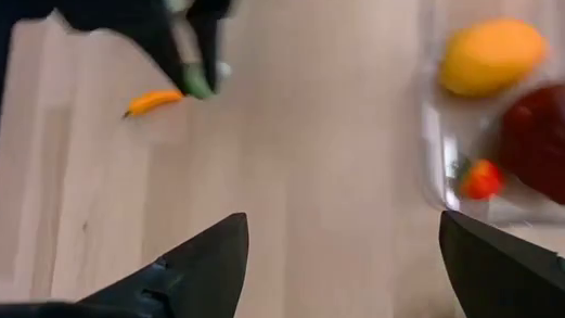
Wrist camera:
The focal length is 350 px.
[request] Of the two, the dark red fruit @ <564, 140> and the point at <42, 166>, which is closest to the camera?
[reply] The dark red fruit @ <564, 140>
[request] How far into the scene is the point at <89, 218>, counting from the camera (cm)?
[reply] 36.2 cm
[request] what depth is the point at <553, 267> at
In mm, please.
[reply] 65 mm
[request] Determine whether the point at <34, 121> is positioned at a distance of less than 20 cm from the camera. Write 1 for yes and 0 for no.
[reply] 0
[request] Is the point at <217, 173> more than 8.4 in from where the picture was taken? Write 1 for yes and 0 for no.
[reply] 1
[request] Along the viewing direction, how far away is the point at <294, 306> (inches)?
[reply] 11.8 in
